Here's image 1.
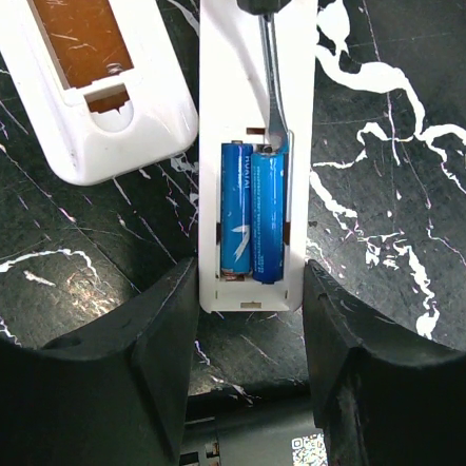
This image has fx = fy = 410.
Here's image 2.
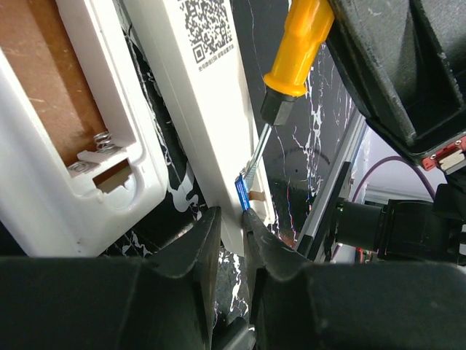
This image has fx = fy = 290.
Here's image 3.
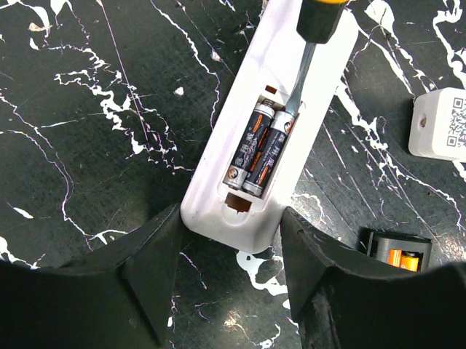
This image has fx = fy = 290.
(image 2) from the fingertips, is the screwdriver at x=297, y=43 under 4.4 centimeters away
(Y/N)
N
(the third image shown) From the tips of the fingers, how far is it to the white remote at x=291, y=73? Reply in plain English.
The separation between the fingertips and the white remote at x=291, y=73 measures 7.6 centimeters.
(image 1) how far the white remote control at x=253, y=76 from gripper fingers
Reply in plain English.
Straight-line range from the fingertips to the white remote control at x=253, y=76: 6.7 centimeters.
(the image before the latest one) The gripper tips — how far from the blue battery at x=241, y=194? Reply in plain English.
The blue battery at x=241, y=194 sits 1.6 centimeters from the gripper's fingertips.
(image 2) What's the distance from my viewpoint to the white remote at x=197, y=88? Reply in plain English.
The camera depth at the white remote at x=197, y=88 is 10.2 centimeters.
